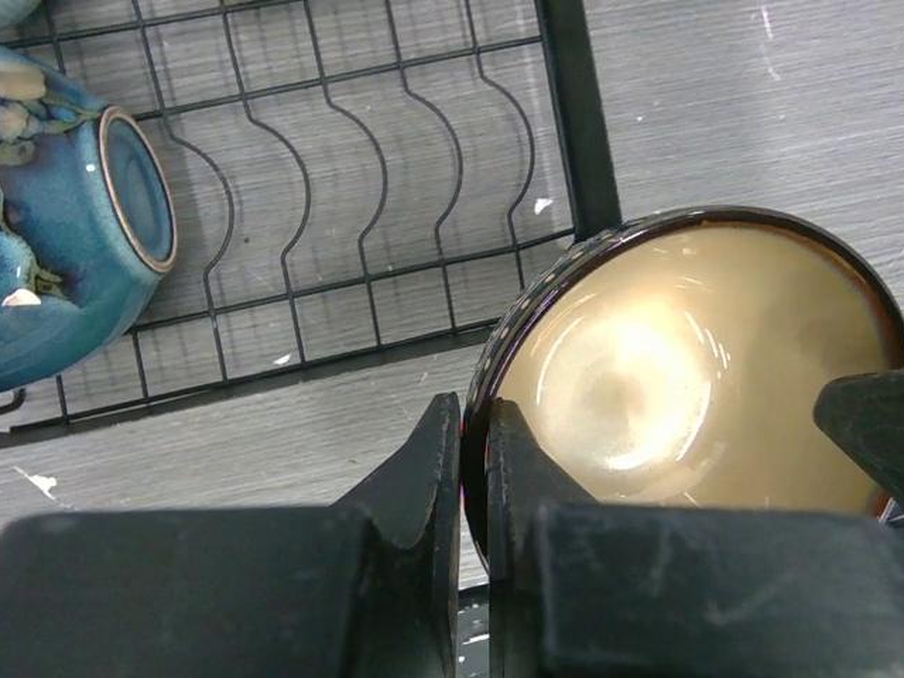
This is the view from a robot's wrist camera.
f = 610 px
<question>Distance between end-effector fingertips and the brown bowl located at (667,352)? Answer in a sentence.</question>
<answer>That's about 5.7 centimeters.</answer>
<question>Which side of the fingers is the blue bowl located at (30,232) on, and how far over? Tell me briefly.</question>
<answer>Around 13.0 centimeters to the left.</answer>
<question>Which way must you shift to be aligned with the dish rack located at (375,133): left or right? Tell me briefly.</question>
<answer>Looks like left.</answer>
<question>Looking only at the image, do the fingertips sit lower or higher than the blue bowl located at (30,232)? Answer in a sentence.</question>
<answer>The fingertips are lower in the image.</answer>
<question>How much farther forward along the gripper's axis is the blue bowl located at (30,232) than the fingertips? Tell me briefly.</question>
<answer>5.7 centimeters in the pointing direction.</answer>
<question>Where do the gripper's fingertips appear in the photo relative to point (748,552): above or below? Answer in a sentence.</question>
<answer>The gripper's fingertips appear above point (748,552) in the photo.</answer>
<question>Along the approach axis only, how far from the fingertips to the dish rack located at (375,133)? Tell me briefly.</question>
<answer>Roughly 18.6 centimeters.</answer>
